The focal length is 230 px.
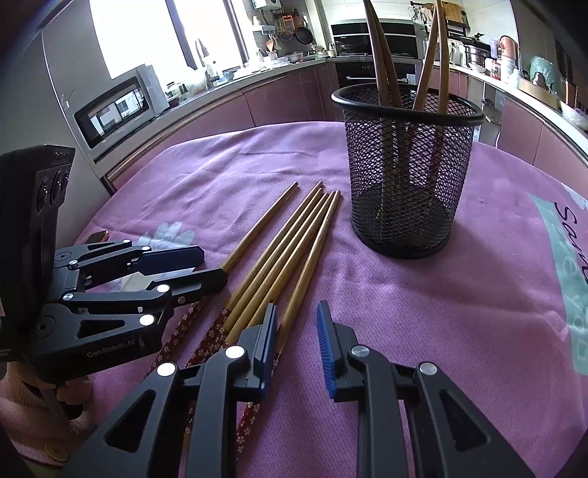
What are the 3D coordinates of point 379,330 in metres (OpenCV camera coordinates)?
(0.046, 0.042, 0.112)

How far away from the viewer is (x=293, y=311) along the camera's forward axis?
12.9cm

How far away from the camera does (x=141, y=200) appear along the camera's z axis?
0.959ft

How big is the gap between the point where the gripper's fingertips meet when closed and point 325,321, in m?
0.033

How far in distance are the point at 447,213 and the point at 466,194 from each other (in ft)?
0.292

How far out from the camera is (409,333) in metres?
0.107

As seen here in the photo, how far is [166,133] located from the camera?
22.06 inches

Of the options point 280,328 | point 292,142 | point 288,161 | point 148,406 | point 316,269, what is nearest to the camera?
point 148,406

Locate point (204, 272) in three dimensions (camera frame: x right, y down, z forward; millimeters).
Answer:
(-58, 12, 136)

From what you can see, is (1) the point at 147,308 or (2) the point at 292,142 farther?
(2) the point at 292,142

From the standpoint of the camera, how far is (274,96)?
1048 mm

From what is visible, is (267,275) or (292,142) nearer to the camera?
(267,275)

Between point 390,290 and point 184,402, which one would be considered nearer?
point 184,402

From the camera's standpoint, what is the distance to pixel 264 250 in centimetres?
16.9

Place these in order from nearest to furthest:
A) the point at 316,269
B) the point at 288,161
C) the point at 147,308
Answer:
the point at 147,308, the point at 316,269, the point at 288,161

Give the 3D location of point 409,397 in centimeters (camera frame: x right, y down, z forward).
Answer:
(4.1, 5.1, 6.1)

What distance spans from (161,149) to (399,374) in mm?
771

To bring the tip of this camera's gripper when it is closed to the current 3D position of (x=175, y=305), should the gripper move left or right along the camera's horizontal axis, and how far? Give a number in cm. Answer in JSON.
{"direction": "left", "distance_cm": 7.2}

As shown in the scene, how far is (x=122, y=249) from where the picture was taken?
0.130m

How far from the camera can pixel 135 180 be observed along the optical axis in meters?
0.358

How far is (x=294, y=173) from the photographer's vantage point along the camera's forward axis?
0.756 feet

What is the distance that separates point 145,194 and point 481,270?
17.10 inches

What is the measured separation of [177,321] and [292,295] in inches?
3.42

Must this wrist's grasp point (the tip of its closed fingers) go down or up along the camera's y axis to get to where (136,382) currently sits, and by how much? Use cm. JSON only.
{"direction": "down", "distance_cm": 5.6}

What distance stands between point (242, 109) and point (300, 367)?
3.470 ft

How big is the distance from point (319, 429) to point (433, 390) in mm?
62

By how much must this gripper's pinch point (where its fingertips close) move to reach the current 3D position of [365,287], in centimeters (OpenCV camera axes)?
(4.1, -1.6, 0.2)
